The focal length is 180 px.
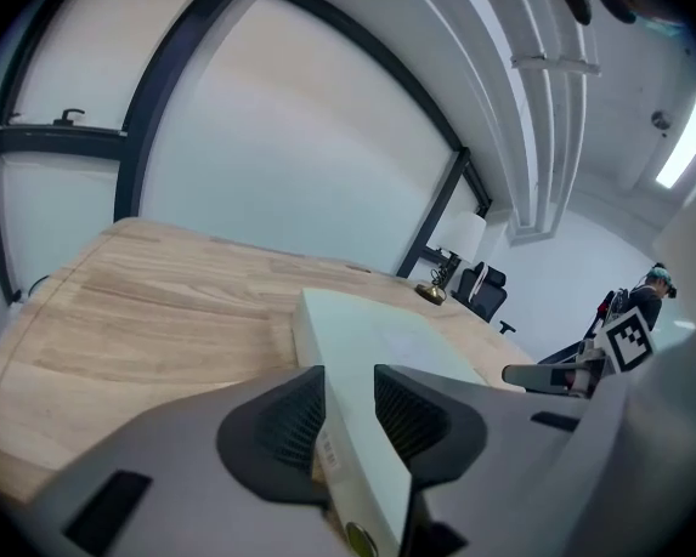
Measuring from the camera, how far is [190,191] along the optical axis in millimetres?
550

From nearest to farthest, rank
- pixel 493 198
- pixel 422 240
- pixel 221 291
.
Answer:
pixel 221 291
pixel 422 240
pixel 493 198

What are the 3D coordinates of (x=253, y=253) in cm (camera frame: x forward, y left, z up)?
(39.5, 21.8, 5.9)

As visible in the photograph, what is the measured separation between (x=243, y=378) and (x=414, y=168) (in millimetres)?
1294

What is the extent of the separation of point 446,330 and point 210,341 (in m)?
0.55

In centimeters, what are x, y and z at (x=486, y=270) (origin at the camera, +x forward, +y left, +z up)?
(158.0, -138.6, 8.9)

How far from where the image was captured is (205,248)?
0.31 meters

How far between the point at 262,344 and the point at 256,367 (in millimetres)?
34

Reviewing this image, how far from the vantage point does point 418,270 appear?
5.181ft

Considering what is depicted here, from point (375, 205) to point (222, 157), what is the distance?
0.80m

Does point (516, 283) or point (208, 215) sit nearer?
point (208, 215)

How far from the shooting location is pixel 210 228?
661mm

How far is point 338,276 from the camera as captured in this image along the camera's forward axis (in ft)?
1.66

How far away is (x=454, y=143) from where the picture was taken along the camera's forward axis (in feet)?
3.39

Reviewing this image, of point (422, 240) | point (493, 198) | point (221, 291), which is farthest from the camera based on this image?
point (493, 198)

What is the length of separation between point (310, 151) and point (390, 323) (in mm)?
809

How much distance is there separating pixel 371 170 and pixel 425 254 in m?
0.87

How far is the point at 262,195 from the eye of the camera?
2.337 ft

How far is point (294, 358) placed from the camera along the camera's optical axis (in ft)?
0.65

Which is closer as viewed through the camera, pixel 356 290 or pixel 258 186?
pixel 356 290

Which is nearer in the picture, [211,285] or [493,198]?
[211,285]

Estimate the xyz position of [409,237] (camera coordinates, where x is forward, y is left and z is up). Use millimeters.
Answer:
(1324, -465, 313)

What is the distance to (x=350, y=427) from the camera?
0.09 metres
